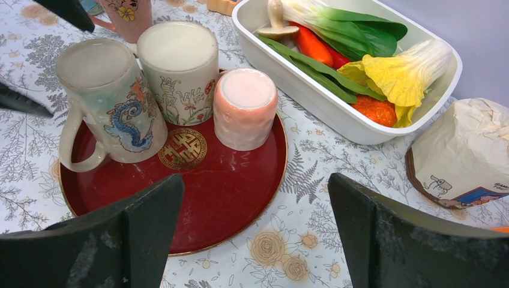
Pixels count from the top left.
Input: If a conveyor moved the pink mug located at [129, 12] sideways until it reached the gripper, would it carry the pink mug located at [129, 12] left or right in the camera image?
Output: right
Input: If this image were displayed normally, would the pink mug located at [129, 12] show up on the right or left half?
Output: left
